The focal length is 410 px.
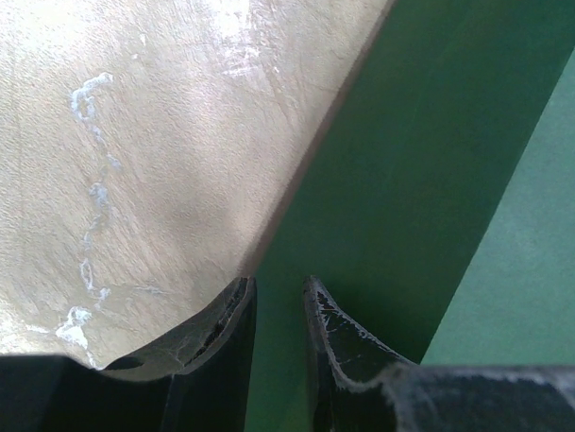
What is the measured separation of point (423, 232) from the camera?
5.27 inches

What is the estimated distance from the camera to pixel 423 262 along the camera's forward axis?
0.133 metres

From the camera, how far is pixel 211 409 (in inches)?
2.94

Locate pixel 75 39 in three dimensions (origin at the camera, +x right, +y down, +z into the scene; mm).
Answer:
(-70, -58, 135)

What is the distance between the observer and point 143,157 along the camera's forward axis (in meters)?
0.154

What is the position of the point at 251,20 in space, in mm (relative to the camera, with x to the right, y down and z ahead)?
(-14, -76, 157)

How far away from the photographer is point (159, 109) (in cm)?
15.2

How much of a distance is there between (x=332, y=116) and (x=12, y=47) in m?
0.121

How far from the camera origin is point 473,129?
0.440 feet

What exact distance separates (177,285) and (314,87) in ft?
0.338

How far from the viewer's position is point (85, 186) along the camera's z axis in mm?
148

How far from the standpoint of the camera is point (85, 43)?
0.136m

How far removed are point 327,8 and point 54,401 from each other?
17.4cm

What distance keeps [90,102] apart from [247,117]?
5.8cm

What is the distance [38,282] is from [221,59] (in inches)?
4.21

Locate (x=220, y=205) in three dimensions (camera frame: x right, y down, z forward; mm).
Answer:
(-28, -4, 172)

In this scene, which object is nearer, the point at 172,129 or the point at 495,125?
the point at 495,125

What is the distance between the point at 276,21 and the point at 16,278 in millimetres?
136

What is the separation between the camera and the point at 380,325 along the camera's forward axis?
13.5 cm

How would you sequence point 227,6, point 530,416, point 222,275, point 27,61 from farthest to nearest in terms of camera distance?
point 222,275 → point 227,6 → point 27,61 → point 530,416

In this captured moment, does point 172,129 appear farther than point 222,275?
No

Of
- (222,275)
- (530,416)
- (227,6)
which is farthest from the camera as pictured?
(222,275)
